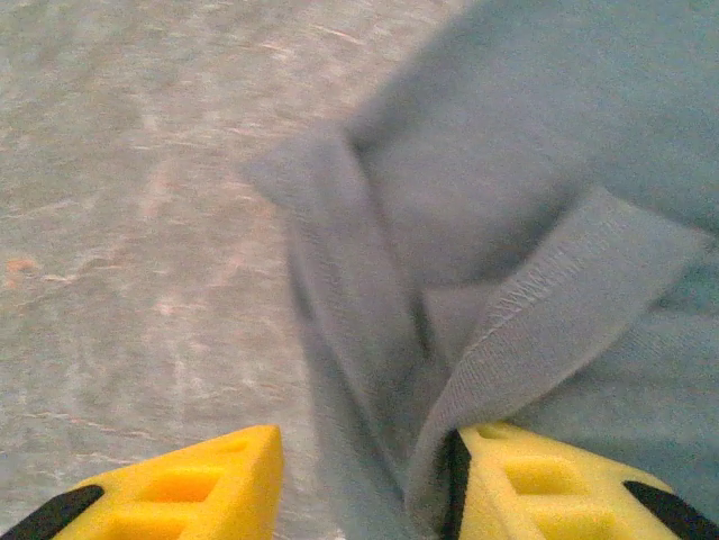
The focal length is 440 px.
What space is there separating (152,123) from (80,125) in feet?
0.124

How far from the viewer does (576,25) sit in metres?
0.135

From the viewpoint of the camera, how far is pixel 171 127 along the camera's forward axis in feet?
0.572

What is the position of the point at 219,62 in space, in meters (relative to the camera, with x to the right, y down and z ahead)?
(-0.052, -0.081, 0.170)

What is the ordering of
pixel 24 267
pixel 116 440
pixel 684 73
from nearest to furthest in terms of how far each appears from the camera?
1. pixel 684 73
2. pixel 116 440
3. pixel 24 267

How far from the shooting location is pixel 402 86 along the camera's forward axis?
0.488 feet

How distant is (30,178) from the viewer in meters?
0.194

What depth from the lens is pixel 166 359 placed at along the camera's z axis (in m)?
0.167

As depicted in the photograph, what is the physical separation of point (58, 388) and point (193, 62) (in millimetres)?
143

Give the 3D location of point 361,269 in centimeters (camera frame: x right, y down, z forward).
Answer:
(0.2, 0.0, 13.1)

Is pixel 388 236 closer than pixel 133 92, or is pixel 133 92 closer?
pixel 388 236

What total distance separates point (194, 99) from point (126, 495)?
150 mm

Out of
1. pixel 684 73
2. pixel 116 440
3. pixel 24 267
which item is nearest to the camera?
pixel 684 73

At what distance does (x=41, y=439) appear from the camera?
0.594 feet

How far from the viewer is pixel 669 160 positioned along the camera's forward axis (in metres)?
0.125

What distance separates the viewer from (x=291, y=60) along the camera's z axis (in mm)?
161

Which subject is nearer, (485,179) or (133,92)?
(485,179)

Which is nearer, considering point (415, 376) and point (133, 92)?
point (415, 376)

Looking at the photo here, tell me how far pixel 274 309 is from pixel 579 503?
115mm

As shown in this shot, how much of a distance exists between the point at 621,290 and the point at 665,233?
2.0 centimetres

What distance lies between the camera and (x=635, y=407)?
112 millimetres

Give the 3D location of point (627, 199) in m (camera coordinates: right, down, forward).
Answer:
(0.079, -0.021, 0.127)

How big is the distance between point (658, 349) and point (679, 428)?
0.021 metres
